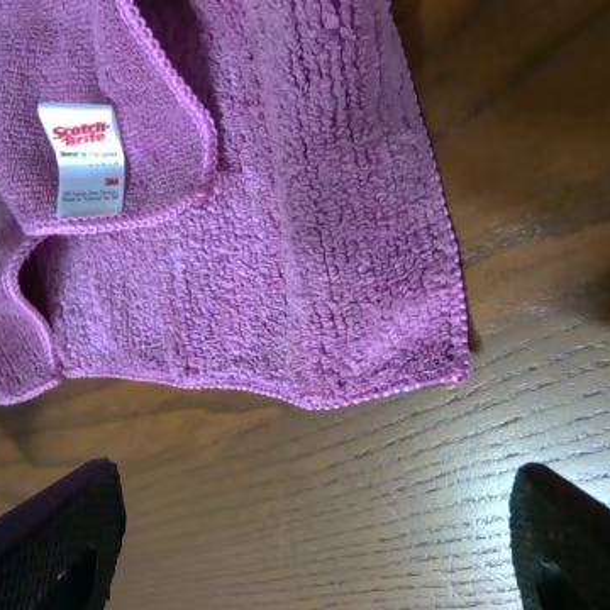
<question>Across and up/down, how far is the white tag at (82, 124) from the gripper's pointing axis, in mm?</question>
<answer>left 67 millimetres and up 52 millimetres</answer>
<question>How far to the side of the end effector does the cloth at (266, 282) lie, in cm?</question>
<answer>left 1.4 centimetres</answer>
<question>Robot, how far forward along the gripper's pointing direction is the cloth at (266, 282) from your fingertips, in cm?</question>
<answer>7.8 centimetres</answer>
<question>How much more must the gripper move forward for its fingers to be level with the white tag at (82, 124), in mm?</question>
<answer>93 millimetres</answer>
